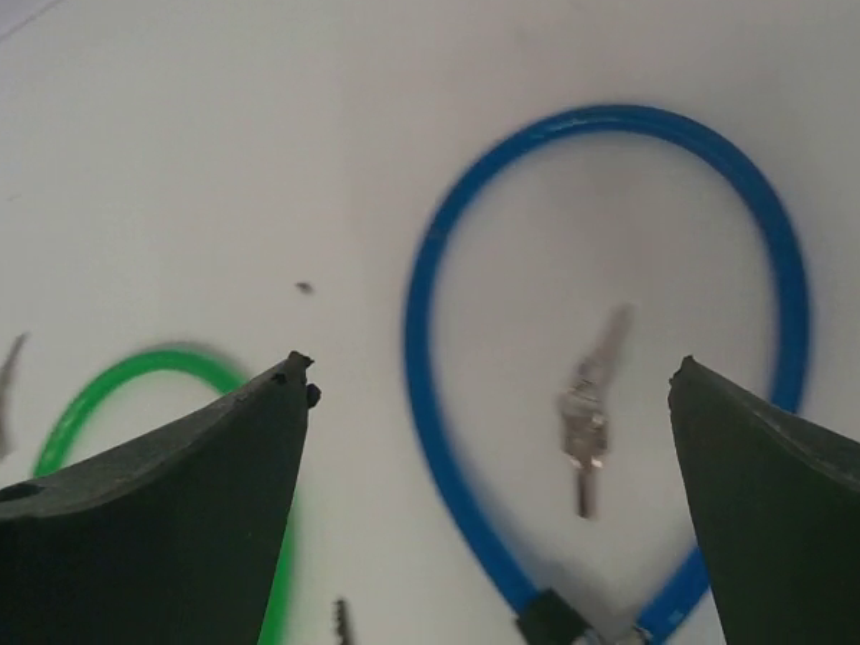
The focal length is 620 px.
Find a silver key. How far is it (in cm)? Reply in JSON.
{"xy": [587, 408], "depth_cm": 25.7}
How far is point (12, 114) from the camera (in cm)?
50.6
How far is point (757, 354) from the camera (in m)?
0.238
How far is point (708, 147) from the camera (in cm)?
26.0
